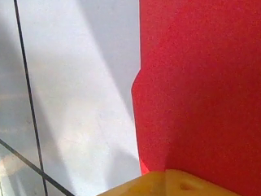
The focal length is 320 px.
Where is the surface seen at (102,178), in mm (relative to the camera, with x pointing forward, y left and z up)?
(133, 11, -32)

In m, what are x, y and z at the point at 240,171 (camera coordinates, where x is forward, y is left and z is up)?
(0.072, -0.025, -0.016)

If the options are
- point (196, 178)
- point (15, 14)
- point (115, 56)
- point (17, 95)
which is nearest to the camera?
point (196, 178)

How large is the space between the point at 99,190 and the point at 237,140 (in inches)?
3.19

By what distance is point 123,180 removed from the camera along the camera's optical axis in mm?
120

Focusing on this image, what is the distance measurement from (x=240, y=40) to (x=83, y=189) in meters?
0.111

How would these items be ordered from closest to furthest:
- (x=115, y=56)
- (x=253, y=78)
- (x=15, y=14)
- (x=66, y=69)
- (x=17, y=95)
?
(x=253, y=78) < (x=115, y=56) < (x=66, y=69) < (x=15, y=14) < (x=17, y=95)

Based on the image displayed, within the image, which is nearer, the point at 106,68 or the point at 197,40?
the point at 197,40

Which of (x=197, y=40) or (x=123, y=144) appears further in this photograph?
(x=123, y=144)

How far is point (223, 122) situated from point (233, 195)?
17mm

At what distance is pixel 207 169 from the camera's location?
0.079 meters

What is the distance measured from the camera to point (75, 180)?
153mm

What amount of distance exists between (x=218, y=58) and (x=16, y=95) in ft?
0.498

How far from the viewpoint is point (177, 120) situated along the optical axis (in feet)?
0.271

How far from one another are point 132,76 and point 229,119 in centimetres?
3.9

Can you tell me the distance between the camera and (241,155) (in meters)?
0.070

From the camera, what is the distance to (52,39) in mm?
139

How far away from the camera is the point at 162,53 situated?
8.2cm

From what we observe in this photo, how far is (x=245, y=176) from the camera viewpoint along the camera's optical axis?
0.071 meters

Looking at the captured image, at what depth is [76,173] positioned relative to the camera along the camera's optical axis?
15.1 centimetres

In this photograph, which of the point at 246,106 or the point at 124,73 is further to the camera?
the point at 124,73

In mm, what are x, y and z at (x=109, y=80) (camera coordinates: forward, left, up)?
(112, 7, 6)
